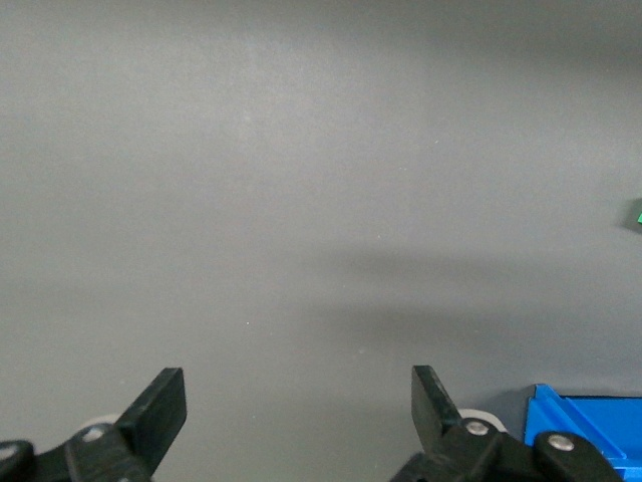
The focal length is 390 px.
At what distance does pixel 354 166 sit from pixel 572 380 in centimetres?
42.0

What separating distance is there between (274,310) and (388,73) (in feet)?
1.088

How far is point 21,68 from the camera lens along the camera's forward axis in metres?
0.470

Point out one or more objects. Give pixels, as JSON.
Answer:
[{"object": "green cube", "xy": [640, 220]}]

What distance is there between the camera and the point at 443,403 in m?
0.119

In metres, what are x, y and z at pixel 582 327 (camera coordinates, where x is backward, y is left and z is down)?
(-0.518, -0.347, 0.111)

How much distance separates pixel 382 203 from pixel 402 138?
0.083m

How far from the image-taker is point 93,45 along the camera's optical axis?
0.463 m

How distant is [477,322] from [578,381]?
168 millimetres

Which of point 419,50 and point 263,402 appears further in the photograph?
point 263,402

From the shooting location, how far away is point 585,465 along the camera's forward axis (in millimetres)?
89

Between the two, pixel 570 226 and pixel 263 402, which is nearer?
pixel 570 226

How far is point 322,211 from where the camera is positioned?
49.5 cm

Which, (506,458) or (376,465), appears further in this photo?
(376,465)

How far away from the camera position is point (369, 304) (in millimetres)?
518

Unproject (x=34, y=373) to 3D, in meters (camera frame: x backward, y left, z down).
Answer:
(-0.549, 0.413, 0.182)

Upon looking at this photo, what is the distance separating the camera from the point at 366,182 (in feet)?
1.599

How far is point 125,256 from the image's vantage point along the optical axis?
0.513 metres
